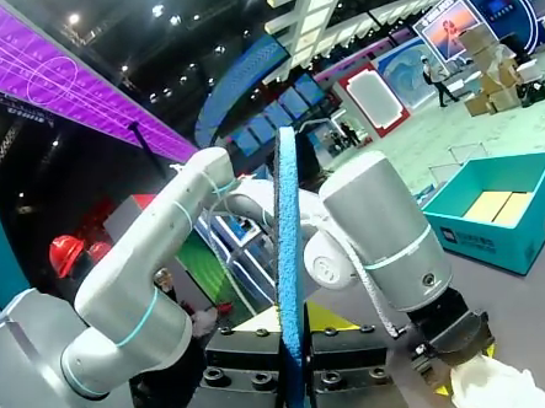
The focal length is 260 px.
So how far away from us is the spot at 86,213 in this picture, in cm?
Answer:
Approximately 605.8 cm.
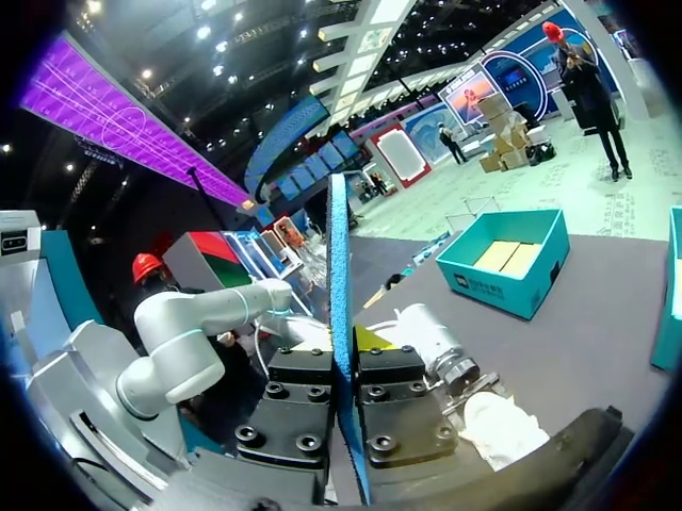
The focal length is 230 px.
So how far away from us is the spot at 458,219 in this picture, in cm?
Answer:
Approximately 182.7 cm.
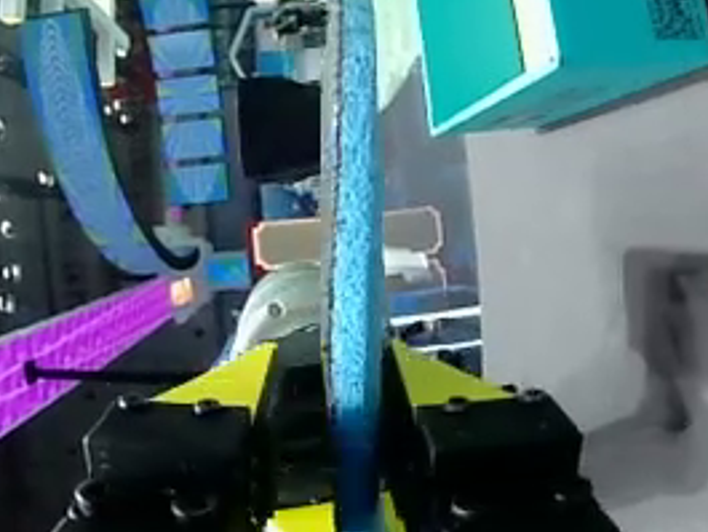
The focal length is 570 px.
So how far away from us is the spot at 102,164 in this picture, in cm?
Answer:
Approximately 739.2 cm.
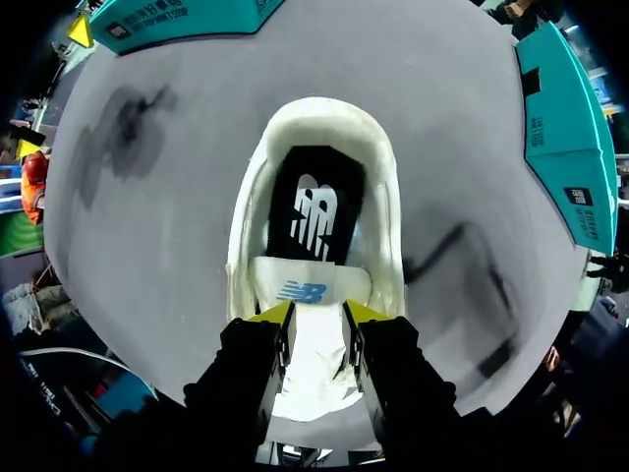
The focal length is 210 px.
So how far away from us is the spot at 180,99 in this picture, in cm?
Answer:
Approximately 16.7 cm.
